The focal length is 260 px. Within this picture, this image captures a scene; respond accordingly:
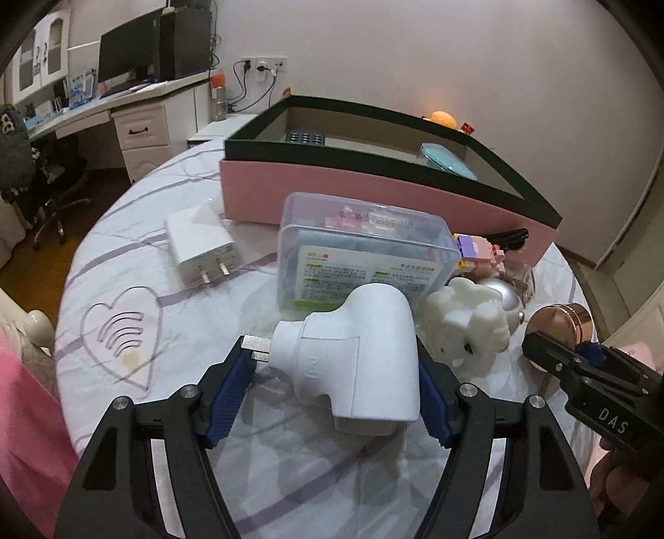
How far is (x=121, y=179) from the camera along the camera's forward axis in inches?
54.06

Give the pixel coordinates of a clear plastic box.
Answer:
(361,257)

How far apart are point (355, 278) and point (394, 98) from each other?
1.375 meters

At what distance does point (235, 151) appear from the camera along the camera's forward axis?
0.468 feet

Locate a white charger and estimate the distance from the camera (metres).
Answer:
(201,245), 0.141 metres

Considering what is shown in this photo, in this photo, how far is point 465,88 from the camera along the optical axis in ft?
3.153

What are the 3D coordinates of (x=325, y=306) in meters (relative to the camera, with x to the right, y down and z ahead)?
(0.000, 0.019, 0.142)

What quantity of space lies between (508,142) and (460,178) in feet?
5.304

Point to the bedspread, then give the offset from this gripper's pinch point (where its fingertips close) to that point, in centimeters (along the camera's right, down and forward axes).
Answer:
(174,315), offset (-8.6, -1.0, -0.4)

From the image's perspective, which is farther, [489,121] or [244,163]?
[489,121]

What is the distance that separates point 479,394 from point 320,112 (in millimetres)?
367

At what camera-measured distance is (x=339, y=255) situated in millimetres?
116

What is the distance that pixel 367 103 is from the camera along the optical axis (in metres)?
1.122

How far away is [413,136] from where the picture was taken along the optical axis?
0.324 m

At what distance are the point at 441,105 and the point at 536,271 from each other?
1318 millimetres

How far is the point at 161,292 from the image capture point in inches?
5.25

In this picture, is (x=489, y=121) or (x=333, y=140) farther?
(x=489, y=121)

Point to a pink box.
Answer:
[374, 199]

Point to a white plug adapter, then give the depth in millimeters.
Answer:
[359, 361], 73 millimeters

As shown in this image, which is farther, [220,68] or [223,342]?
[220,68]

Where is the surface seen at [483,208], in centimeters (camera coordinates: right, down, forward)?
(11.5, -4.7, 15.7)

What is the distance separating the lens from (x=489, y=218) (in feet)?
0.531
